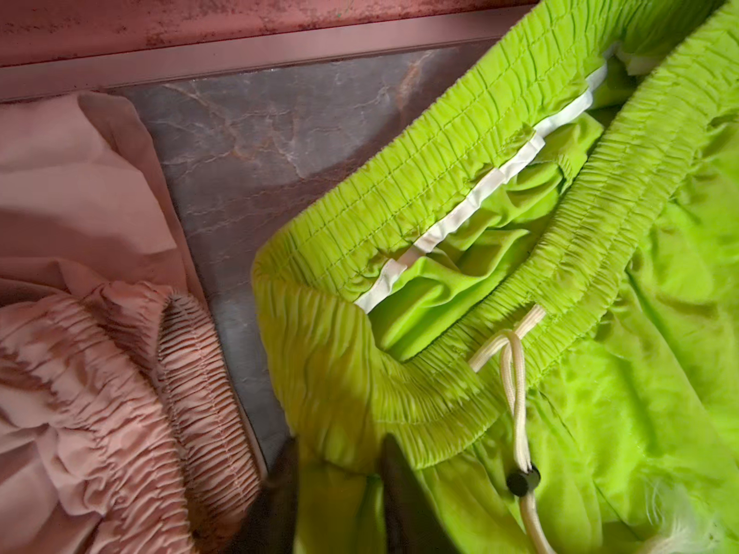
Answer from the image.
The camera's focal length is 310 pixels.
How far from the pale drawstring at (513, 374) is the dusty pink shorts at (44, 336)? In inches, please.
8.0in
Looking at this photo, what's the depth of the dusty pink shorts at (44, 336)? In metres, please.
0.108m
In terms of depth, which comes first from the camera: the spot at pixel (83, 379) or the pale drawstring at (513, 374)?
The spot at pixel (83, 379)
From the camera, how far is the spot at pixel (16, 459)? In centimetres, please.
10.8cm
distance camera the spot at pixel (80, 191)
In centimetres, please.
14.1cm
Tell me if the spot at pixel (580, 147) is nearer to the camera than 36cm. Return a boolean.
True
